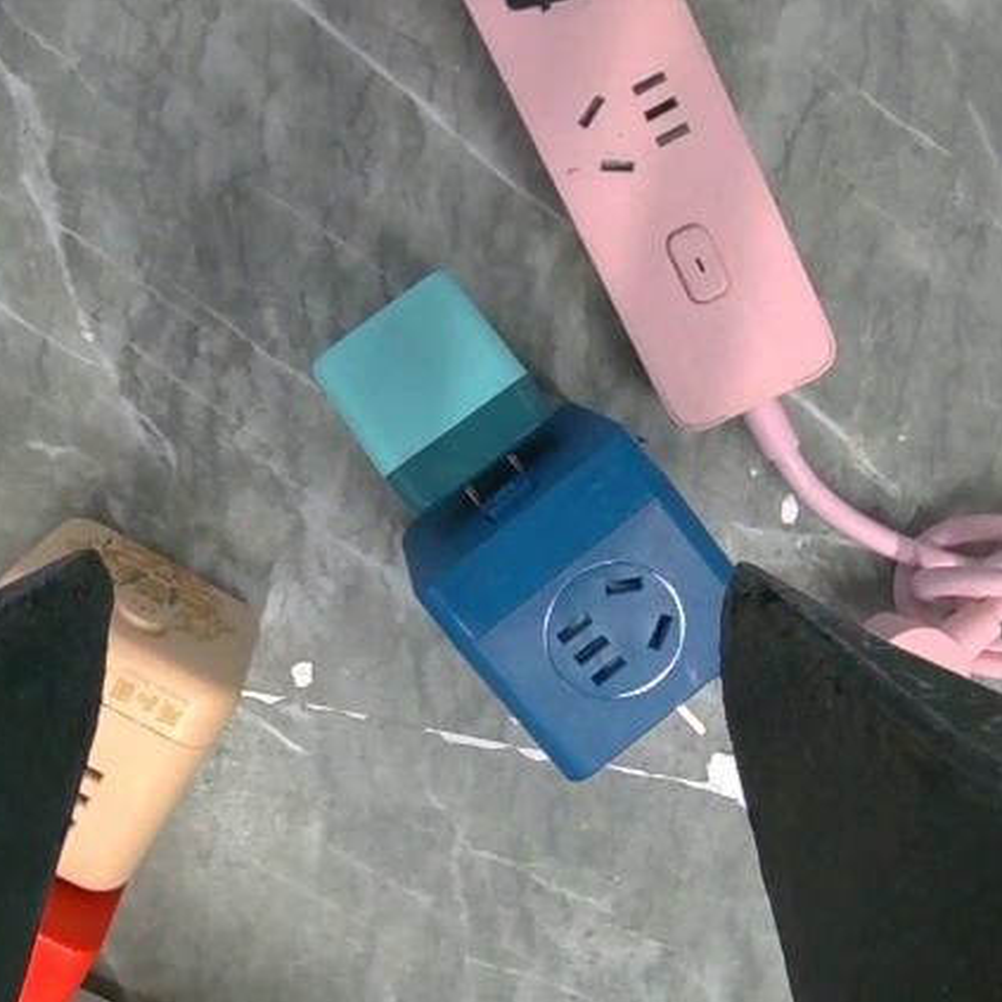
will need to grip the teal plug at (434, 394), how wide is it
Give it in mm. approx. 40 mm
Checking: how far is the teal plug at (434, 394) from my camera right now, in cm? approx. 23.6 cm
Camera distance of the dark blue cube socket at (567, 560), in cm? approx. 21.7 cm
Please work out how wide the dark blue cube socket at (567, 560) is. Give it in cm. approx. 5.7 cm
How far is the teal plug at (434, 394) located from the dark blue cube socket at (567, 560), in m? approx. 0.050 m
